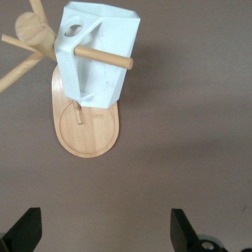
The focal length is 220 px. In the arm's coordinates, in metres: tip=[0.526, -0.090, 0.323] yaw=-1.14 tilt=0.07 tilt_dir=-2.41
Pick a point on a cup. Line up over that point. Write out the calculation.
Cup: pixel (112, 37)
Where the gripper would land: (111, 143)
Gap right in the picture ≈ 0.008 m
Gap up in the picture ≈ 0.149 m
Picture right, in the arm's axes = (cos(yaw), sin(yaw)) = (cos(-1.14), sin(-1.14)) = (0.418, -0.909)
Picture up, in the arm's axes = (-sin(yaw), cos(yaw)) = (0.909, 0.418)
Move = gap right × picture right + gap up × picture up = 0.008 × (0.418, -0.909) + 0.149 × (0.909, 0.418) = (0.139, 0.055) m
New position = tip + move = (0.526, -0.090) + (0.139, 0.055) = (0.665, -0.035) m
Length of the move = √(0.139² + 0.055²) = 0.149 m
Lined up to begin with (within 0.02 m)? 0.149 ≥ 0.02, so no
